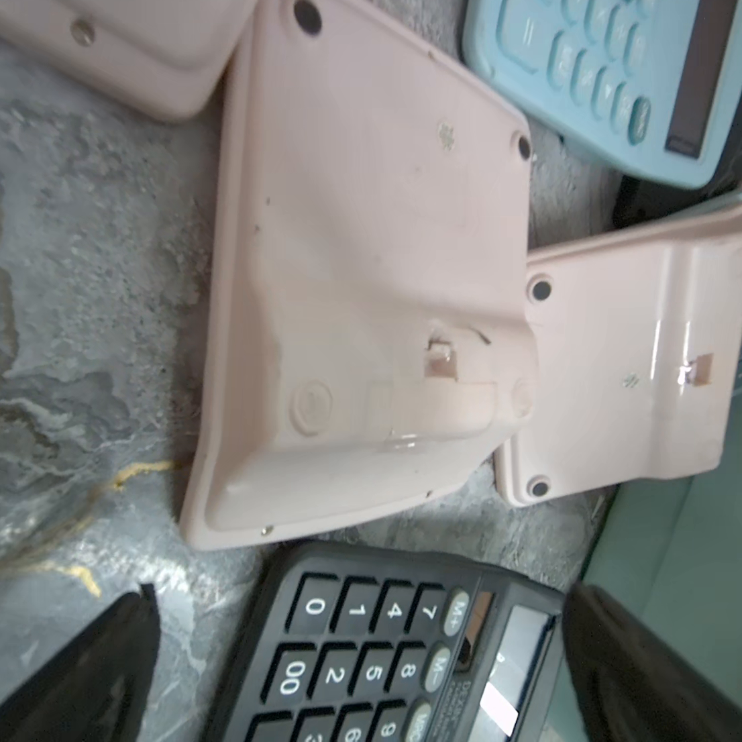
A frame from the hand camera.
Q1. lateral/vertical alignment correction for the blue calculator @ (610, 27)
[inches]
A1. right by 3.7 in / up by 4.4 in

Q2. how far forward must the claw go to be level with the blue calculator @ (610, 27)
[inches]
A2. 5.5 in

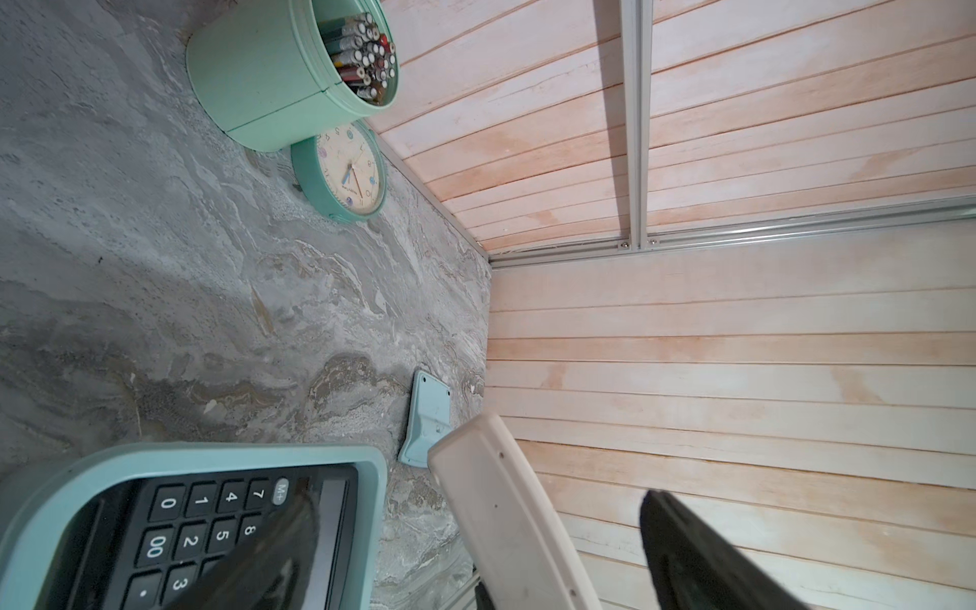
Q3. lateral/vertical alignment correction for the clock
[inches]
A3. left by 6.5 in / up by 2.1 in

Q4. how far forward must the claw go to be level with the clock
[inches]
A4. 14.6 in

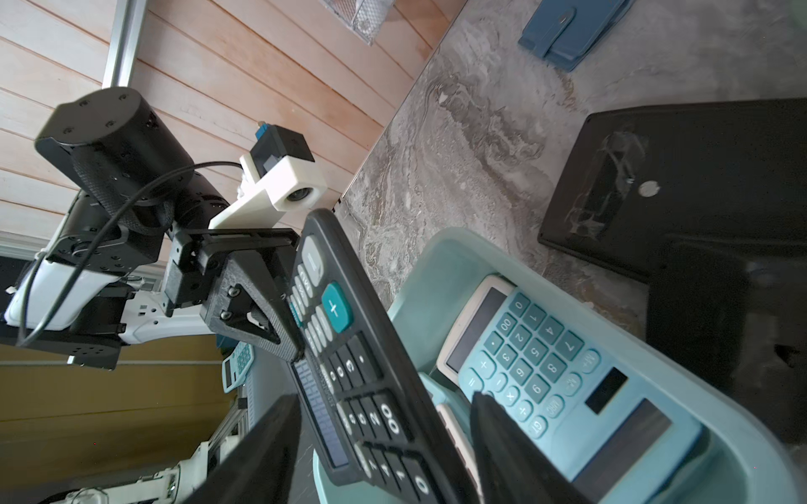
Q5. lateral/vertical alignment correction for the black calculator @ (402, 454)
[inches]
A5. right by 0.2 in / down by 0.8 in

Q6. how far forward must the claw go to be level with the blue calculator @ (609, 429)
[inches]
A6. 2.4 in

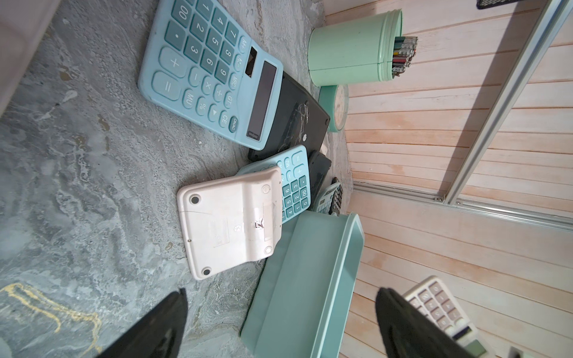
Q7. lateral/vertical alignment correction for the blue calculator @ (209, 75)
[inches]
A7. left by 2.9 in / up by 3.5 in

Q8. how far forward must the claw go to be level with the blue calculator @ (209, 75)
[inches]
A8. 6.7 in

